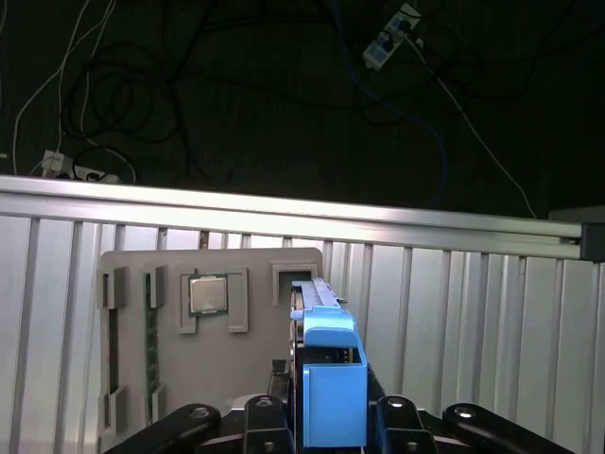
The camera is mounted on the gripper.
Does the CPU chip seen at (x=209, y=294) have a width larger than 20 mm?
yep
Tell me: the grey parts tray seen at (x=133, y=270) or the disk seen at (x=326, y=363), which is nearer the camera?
The nearer one is the disk.
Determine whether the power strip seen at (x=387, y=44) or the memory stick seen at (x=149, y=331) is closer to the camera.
It looks like the memory stick is nearer.
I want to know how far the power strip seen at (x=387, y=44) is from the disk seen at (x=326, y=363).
That's roughly 1295 mm.
